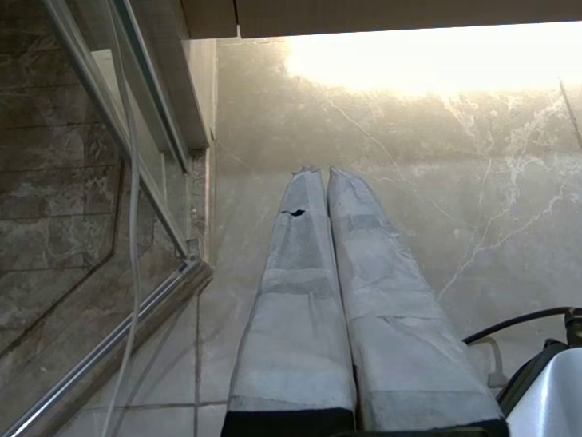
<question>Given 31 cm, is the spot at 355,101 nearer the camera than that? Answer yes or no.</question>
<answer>No</answer>
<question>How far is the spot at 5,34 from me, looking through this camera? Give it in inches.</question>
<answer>Somewhere near 30.7 in.</answer>
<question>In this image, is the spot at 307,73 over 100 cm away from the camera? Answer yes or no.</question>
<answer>No</answer>
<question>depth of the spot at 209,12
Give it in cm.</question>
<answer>I'd say 55.4 cm.</answer>
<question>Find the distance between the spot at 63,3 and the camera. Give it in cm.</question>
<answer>30.2 cm, roughly.</answer>
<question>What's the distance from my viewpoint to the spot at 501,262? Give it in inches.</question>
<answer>Close to 25.5 in.</answer>
